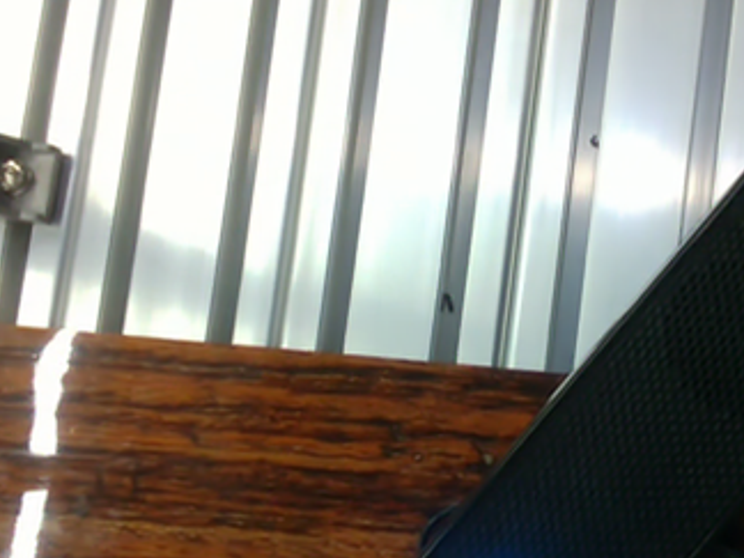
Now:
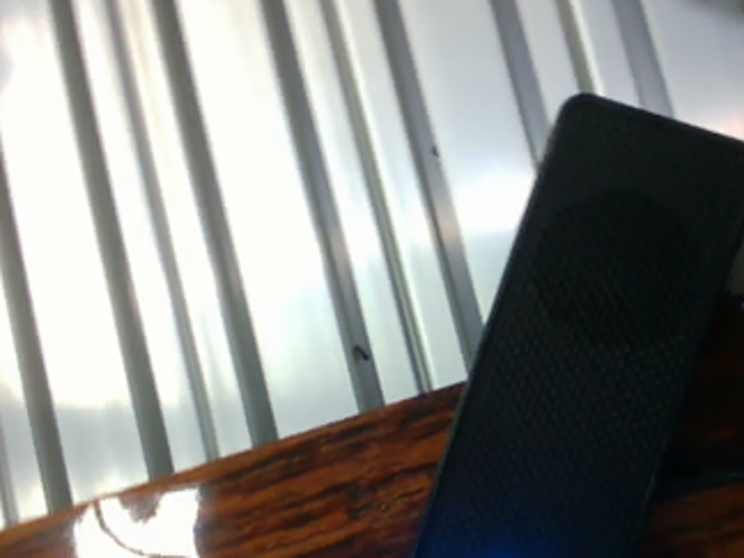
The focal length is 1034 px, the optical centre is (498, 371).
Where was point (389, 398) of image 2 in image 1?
[462, 357]
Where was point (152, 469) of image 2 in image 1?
[212, 330]
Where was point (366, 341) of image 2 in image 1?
[460, 291]
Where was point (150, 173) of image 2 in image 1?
[317, 48]
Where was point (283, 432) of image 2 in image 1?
[349, 346]
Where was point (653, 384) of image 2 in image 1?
[736, 458]
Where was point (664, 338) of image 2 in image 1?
out of view
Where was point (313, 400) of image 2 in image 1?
[389, 329]
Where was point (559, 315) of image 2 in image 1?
[675, 358]
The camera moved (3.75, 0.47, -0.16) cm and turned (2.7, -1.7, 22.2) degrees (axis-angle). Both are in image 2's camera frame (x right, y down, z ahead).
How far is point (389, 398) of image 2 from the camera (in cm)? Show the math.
Same point in image 1: (462, 357)
Lens distortion: small
With the camera's turn undone = (462, 357) rotated by (-2.7, 1.7, -22.2) degrees = (499, 413)
Parallax in x = 499 − 389 = 110 px
Pixels from centre = 499 − 498 = 1 px
Depth = (focal length × move right − pixels from centre × move ahead) ÷ parallax = (1034 × 3.75 − 1 × (-0.16)) ÷ 110 = (3877.5 − (-0.16)) ÷ 110 = 3877.66 ÷ 110 = 35.3 cm
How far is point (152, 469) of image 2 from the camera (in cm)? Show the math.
Same point in image 1: (212, 330)
Lens distortion: small
With the camera's turn undone = (212, 330) rotated by (-2.7, 1.7, -22.2) degrees = (259, 482)
Parallax in x = 259 − 152 = 107 px
Pixels from centre = 259 − 498 = -239 px
Depth = (focal length × move right − pixels from centre × move ahead) ÷ parallax = (1034 × 3.75 − (-239) × (-0.16)) ÷ 107 = (3877.5 − 38.24) ÷ 107 = 3839.26 ÷ 107 = 35.9 cm
